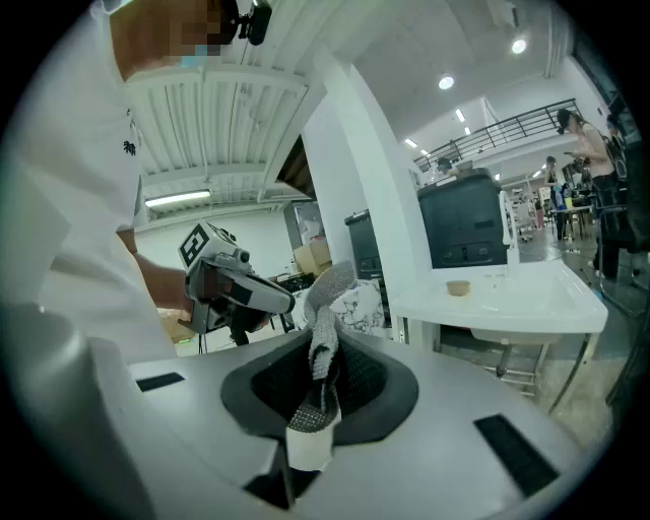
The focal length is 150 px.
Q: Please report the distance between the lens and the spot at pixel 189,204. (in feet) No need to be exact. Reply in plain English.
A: Looks like 8ft.
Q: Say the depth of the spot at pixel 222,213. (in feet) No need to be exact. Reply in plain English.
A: About 10ft from the camera.
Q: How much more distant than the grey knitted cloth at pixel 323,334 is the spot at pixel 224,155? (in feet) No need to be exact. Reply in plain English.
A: That's about 6ft.
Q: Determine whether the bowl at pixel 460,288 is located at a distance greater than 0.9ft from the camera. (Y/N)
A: Y.
